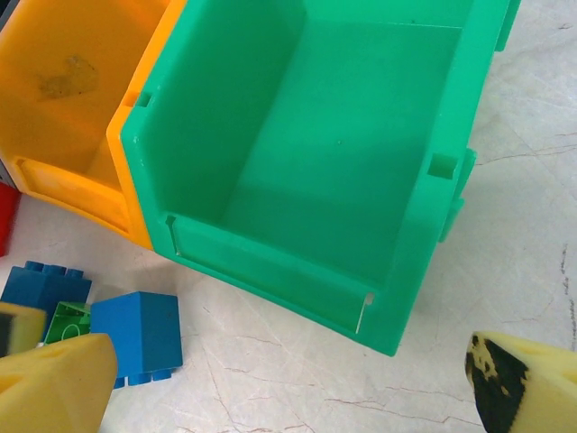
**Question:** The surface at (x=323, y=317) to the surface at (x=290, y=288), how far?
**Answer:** 1.7 centimeters

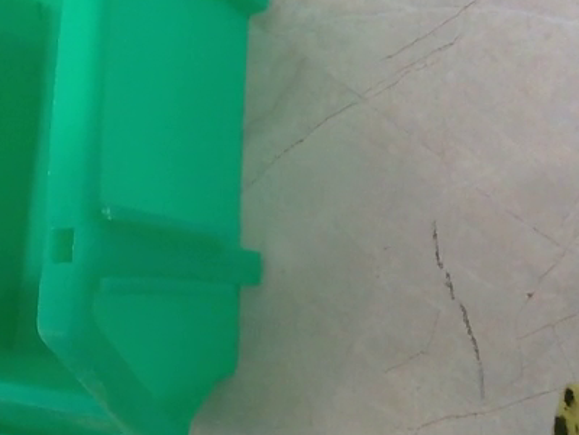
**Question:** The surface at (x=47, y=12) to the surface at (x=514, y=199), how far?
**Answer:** 20.0 centimeters

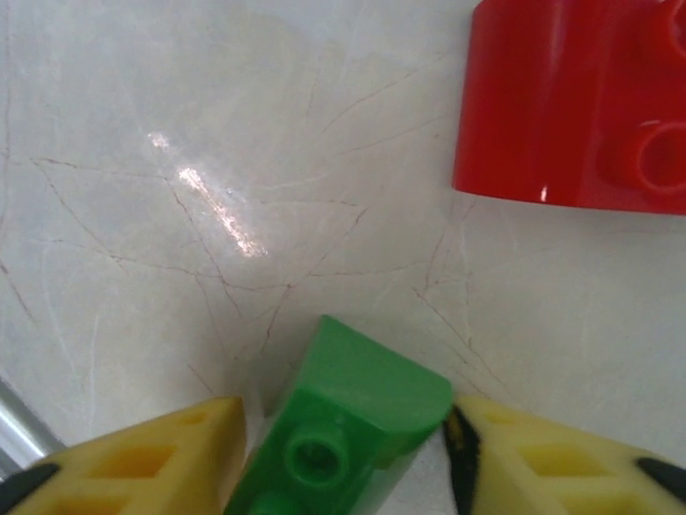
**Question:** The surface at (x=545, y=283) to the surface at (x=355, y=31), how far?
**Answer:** 6.0 centimeters

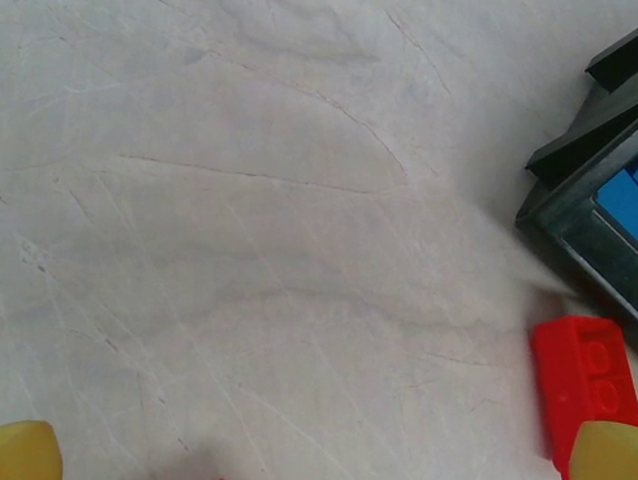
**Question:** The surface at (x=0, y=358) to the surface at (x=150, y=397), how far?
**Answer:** 4.5 centimeters

